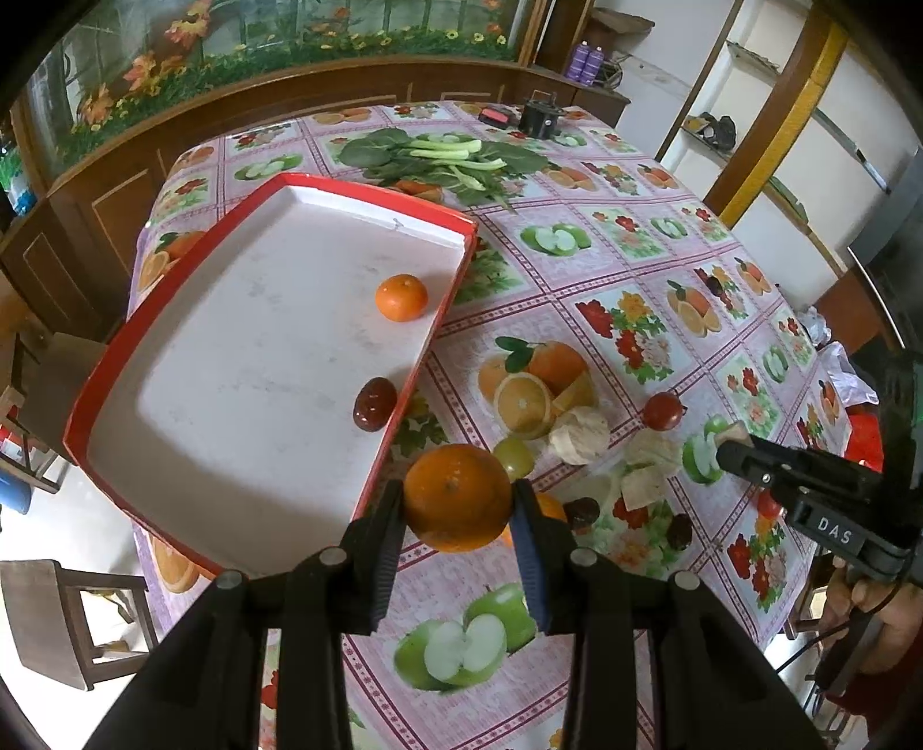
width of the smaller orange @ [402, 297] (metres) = 0.034
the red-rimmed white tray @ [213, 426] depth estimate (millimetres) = 173
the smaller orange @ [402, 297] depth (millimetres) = 216
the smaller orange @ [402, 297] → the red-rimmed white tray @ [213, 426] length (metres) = 0.142
